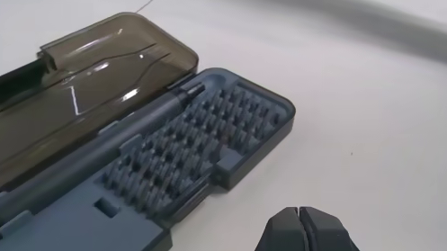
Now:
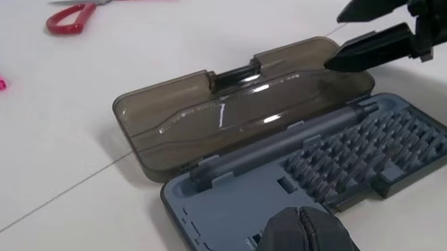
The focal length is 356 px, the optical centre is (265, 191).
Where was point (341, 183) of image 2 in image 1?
[173, 187]
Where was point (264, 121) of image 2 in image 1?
[68, 130]
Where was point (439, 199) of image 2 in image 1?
[285, 176]
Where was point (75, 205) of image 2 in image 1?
out of view
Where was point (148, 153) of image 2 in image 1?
out of view
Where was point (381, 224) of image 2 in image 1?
[229, 222]
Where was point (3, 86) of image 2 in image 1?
out of view
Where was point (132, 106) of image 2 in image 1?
out of view
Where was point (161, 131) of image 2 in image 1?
out of view
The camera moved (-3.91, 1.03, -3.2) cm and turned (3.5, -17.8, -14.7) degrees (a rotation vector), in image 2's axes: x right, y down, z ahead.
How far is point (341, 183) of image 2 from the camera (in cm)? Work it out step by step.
Same point in image 1: (173, 187)
Lens distortion: small
Corrected for the turn = (173, 187) rotated by (-3.5, 17.8, 14.7) degrees = (286, 200)
Shift in x = 286 − 341 = -55 px
Pixels from centre = 286 − 265 = 21 px
Depth = (focal length × move right − pixels from centre × move ahead) / shift = (356 × (-3.91) − 21 × (-3.2)) / (-55) = (-1391.96 − (-67.2)) / (-55) = -1324.76 / (-55) = 24.1 cm
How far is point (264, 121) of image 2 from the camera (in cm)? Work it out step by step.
Same point in image 1: (68, 130)
Lens distortion: small
Corrected for the turn = (68, 130) rotated by (-3.5, 17.8, 14.7) degrees = (211, 128)
Shift in x = 211 − 264 = -53 px
Pixels from centre = 211 − 265 = -54 px
Depth = (focal length × move right − pixels from centre × move ahead) / shift = (356 × (-3.91) − (-54) × (-3.2)) / (-53) = (-1391.96 − 172.8) / (-53) = -1564.76 / (-53) = 29.5 cm
